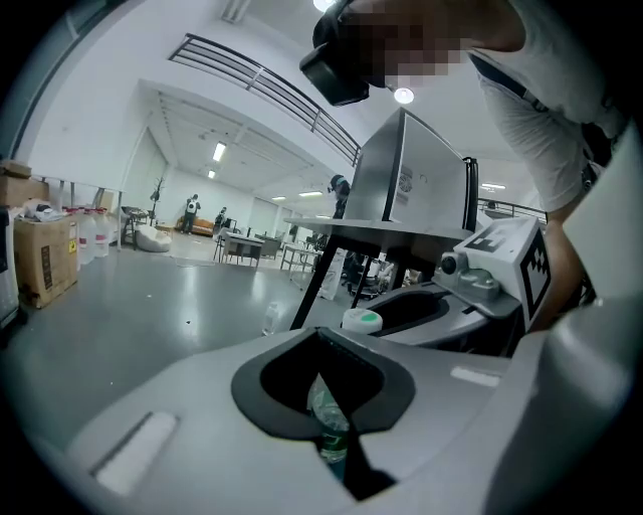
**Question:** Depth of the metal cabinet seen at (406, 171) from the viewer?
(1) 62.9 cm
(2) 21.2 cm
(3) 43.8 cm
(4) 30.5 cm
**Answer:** 1

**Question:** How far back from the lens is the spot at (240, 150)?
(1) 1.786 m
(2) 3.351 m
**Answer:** 2

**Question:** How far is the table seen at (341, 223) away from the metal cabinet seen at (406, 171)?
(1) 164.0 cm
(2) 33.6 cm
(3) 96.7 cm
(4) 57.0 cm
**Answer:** 4

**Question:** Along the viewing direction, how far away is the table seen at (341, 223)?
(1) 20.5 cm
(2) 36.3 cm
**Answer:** 2

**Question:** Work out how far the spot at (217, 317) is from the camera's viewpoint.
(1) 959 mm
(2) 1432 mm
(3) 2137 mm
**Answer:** 1

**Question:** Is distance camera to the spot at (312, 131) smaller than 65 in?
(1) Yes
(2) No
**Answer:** 2

